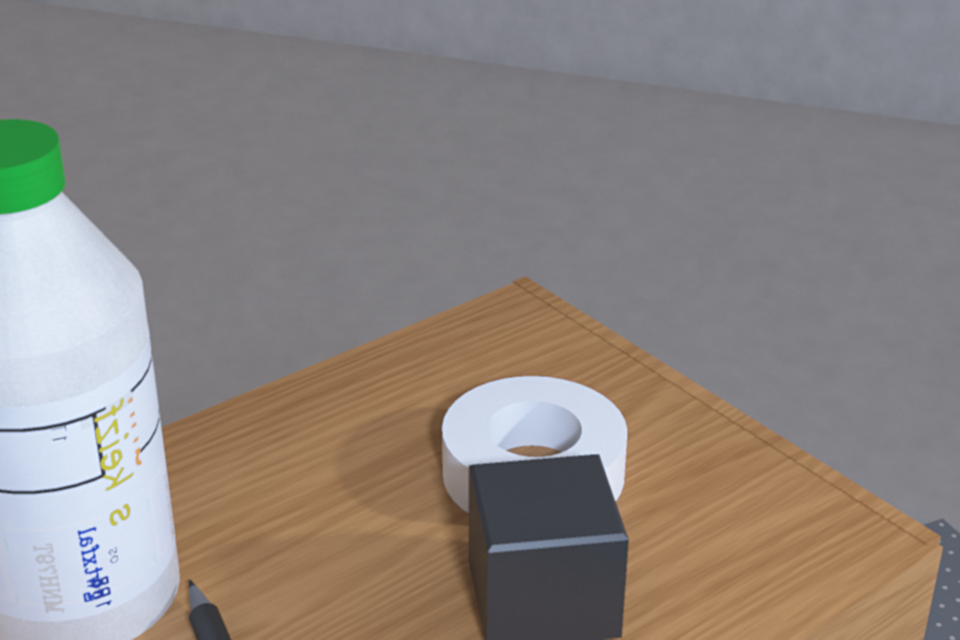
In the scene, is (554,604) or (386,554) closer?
(554,604)

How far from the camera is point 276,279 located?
2989mm

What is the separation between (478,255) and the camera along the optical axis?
307.0cm

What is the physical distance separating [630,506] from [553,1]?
332.7 cm

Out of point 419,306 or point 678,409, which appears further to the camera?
point 419,306

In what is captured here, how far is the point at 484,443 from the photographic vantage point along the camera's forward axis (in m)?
0.520

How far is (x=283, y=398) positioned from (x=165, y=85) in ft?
10.851

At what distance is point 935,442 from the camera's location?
2558mm

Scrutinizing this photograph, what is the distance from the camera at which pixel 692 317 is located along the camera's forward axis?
2.880 metres

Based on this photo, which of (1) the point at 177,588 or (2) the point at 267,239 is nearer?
(1) the point at 177,588

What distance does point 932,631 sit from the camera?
0.914 metres

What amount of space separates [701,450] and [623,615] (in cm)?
10.2

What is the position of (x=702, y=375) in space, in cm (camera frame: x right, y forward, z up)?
(38.7, 272.0, -9.7)

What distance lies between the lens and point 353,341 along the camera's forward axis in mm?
2806

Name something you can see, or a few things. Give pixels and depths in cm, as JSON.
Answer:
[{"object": "block", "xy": [546, 549], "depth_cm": 44.5}]

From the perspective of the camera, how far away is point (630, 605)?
0.482 meters

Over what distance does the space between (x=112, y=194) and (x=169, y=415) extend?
0.830 meters

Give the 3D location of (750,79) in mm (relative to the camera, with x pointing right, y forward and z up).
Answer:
(638, 3688, 568)
